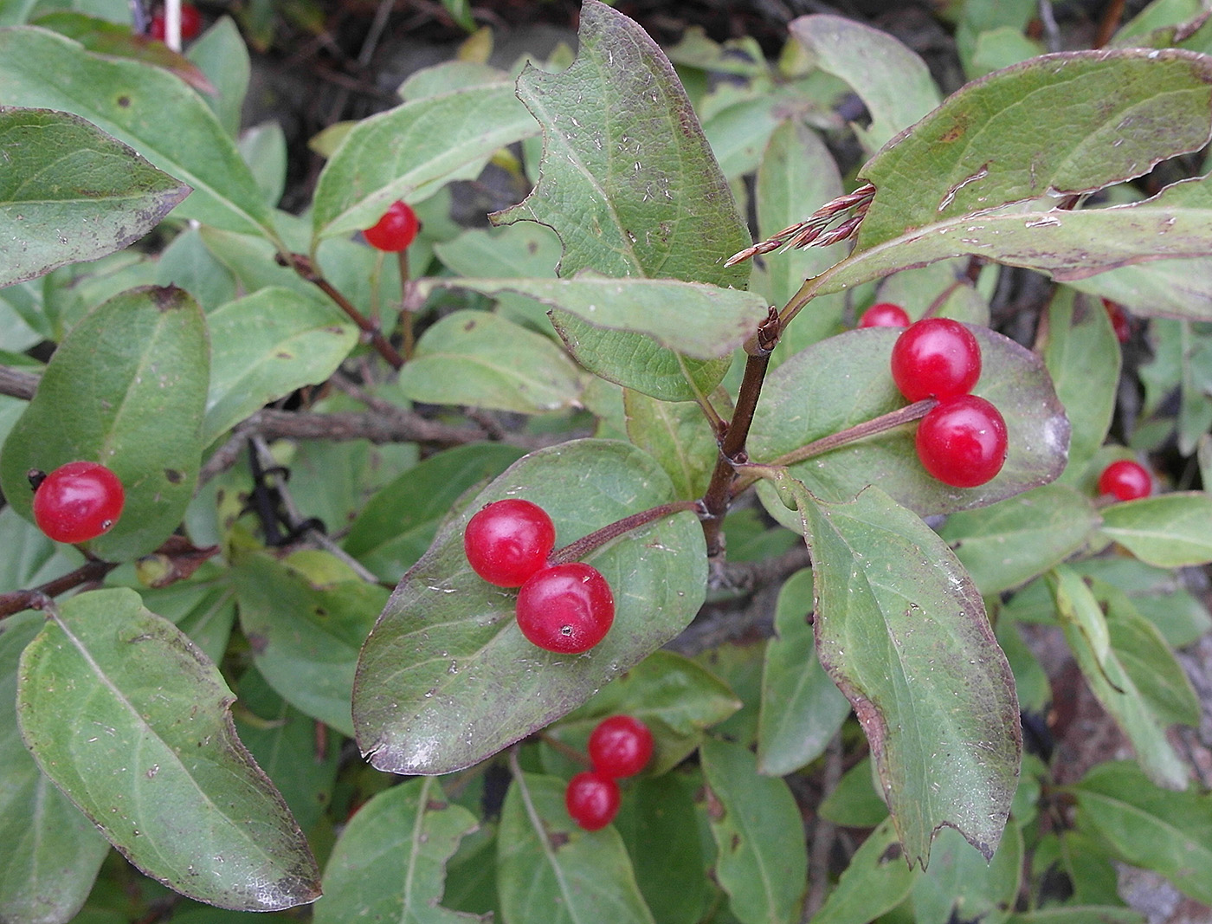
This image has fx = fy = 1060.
Along the viewing direction, how far away is the oval green leaf at <473, 630>? Tell me briefly.

Roughly 4 inches from the viewpoint.

how far away is the pair of red berries at <957, 411> from the camera in this shot
Tell me briefly.

3 inches from the camera.

How far into the scene is the leaf with insect holes at <914, 667>, counting from the camera? Tell me briefly.

That's 3 inches.

What depth does the camera see the red berry at <566, 608> at? Tell me briefly.

Looks like 3 inches.

Between point <501, 728> and point <1099, 312>, which is nearer the lens? Tell me briefly.

Point <501, 728> is nearer the lens.

